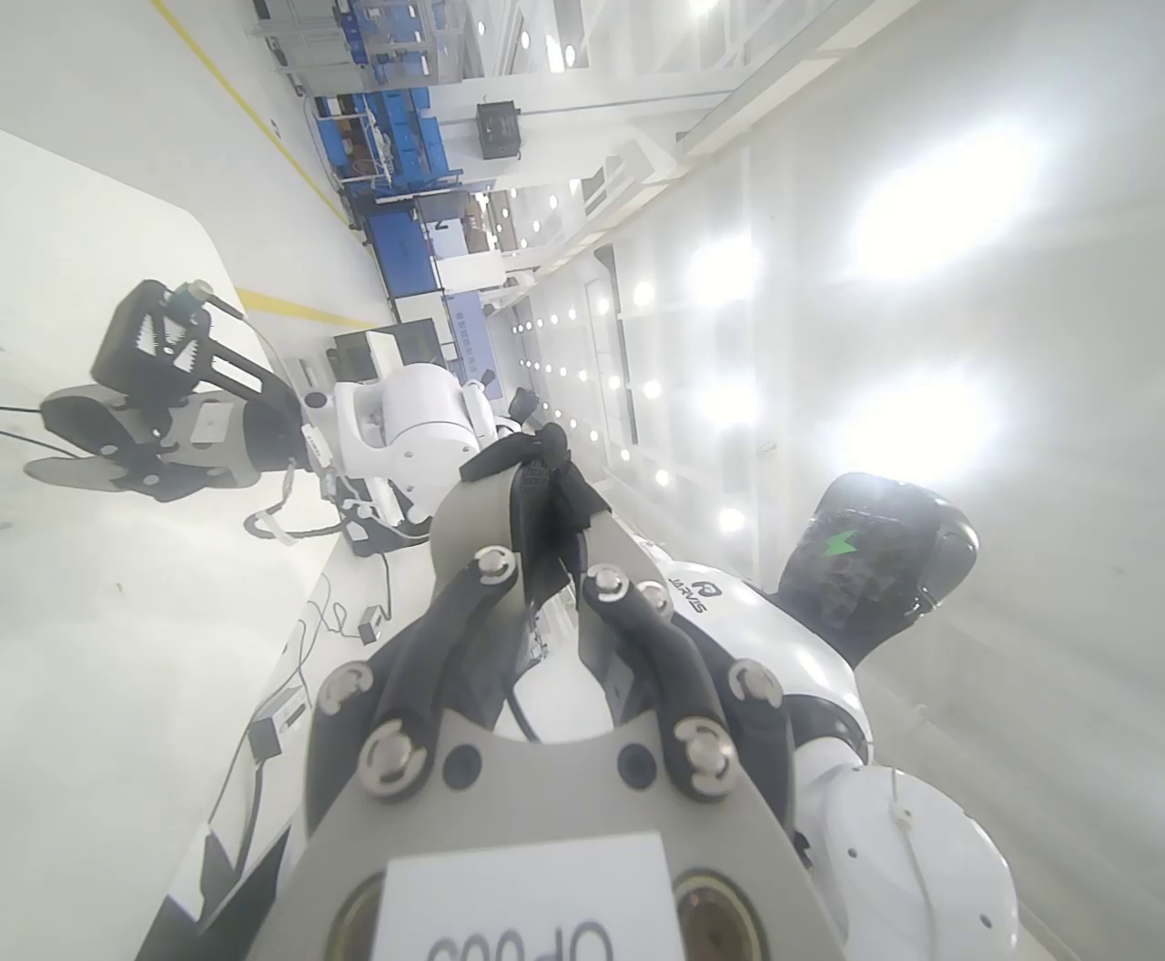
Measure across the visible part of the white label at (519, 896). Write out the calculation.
Actual span ≈ 3.6 cm
Edge pixels: (379, 896), (673, 896)
Apparent span = 673 - 379 = 294 px
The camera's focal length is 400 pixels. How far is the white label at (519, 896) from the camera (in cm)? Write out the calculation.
Depth = focal length × actual span / apparent span = 400 × 3.6 / 294 = 4.9 cm
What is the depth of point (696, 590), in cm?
50.3
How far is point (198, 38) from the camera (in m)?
2.408
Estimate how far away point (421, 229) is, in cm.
576.8
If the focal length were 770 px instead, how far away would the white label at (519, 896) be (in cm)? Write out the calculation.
Depth = focal length × actual span / apparent span = 770 × 3.6 / 294 = 9.4 cm
